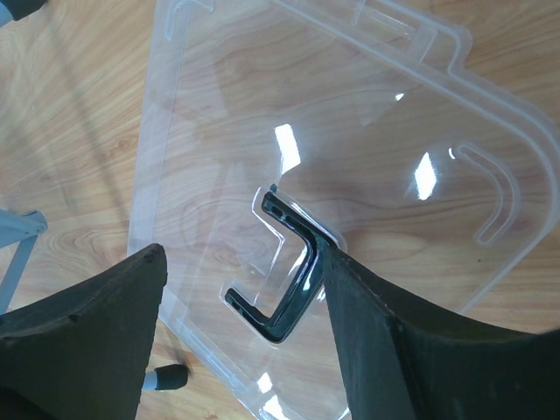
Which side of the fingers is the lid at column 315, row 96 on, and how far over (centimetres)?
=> right: 3 cm
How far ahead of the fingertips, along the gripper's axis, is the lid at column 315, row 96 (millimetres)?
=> 52 mm
